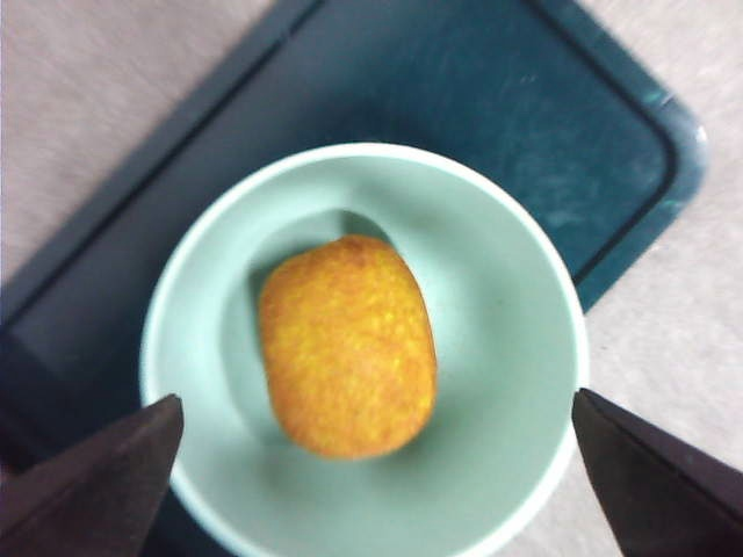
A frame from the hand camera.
Operator: Getting the orange-brown fruit to the bowl near x=466, y=486 means moving it which way on screen, right or left?
Robot: right
Operator: The orange-brown fruit is the goal: which vertical direction on screen gets the bowl near x=466, y=486 there?
Robot: up
Operator: Is advancing the gripper 0.7 in too little to take its fingertips up to the orange-brown fruit?
Robot: Yep
